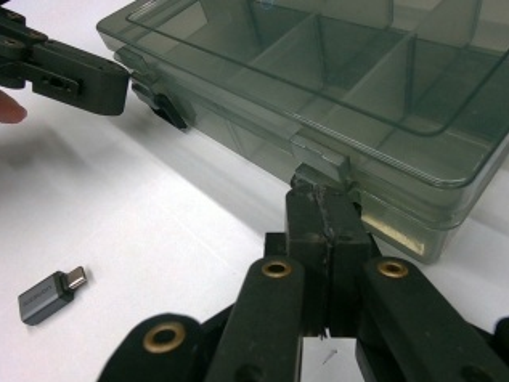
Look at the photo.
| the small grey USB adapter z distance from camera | 0.14 metres |
